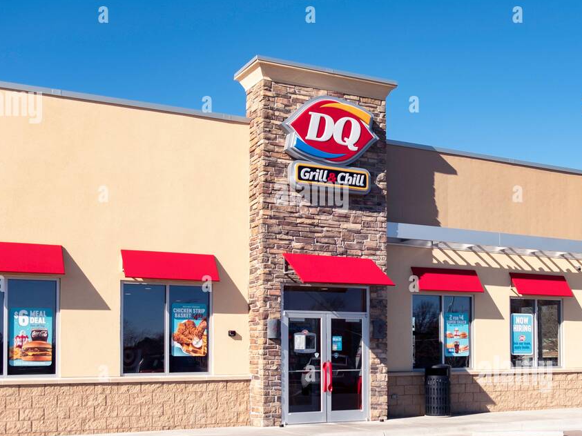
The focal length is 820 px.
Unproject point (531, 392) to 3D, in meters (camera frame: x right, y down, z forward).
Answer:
(6.08, 4.41, 20.65)

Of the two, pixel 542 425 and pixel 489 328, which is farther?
pixel 489 328

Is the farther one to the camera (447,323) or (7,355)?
(447,323)

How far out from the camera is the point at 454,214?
20.4 m

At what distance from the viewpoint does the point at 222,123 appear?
17.6 metres

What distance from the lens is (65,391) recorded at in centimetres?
1528

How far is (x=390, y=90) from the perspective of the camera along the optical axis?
1884cm

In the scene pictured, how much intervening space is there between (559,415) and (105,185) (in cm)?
1169

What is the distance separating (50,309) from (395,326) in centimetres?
775

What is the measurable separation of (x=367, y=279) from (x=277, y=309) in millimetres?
1978

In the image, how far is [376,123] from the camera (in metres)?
18.6

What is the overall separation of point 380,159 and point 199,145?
4139 mm

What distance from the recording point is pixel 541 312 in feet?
70.2

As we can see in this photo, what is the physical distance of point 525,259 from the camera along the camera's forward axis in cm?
2117

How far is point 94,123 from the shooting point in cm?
1623

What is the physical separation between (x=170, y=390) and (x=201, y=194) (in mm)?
4007

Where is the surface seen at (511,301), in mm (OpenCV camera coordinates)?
(5630, 2137, 20829)

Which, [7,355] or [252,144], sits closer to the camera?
[7,355]

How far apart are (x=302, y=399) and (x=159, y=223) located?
15.3ft

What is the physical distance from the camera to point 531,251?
68.3ft

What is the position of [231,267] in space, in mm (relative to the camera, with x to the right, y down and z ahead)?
(-1237, 1031, 17213)
